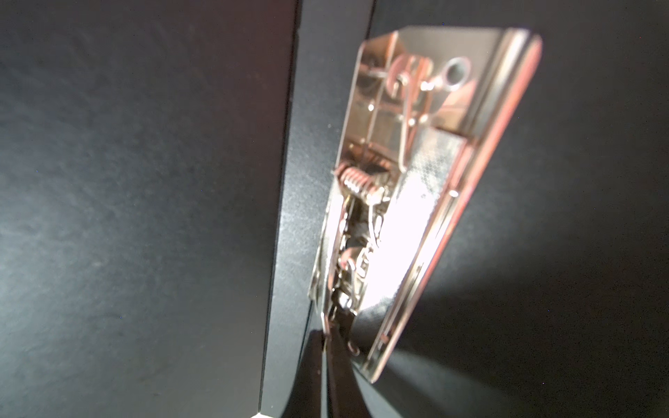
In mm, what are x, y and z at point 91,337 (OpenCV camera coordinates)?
(-86, 45, 86)

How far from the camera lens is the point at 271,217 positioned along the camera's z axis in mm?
102

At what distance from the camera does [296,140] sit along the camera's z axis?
0.081m

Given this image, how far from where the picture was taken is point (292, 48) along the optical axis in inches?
2.74

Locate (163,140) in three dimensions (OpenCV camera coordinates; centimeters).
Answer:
(-4.3, -1.7, 6.4)

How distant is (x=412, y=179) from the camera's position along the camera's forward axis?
6.4 centimetres

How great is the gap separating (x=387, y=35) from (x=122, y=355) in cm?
14.9

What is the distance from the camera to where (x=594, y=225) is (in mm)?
39

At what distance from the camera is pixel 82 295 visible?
7.6cm

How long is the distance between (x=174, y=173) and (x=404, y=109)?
0.068m

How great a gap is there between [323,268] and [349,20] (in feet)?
0.253

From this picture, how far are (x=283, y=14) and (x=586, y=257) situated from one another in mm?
85

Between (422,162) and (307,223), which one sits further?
(307,223)

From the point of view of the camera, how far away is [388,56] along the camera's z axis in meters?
0.062

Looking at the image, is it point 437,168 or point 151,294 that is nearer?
point 437,168

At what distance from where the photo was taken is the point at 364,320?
82 millimetres

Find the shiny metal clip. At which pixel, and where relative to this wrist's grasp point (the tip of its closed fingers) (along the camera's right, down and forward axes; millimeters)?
(417, 182), offset (26, -57, -32)

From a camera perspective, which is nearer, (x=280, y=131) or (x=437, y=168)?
(x=437, y=168)
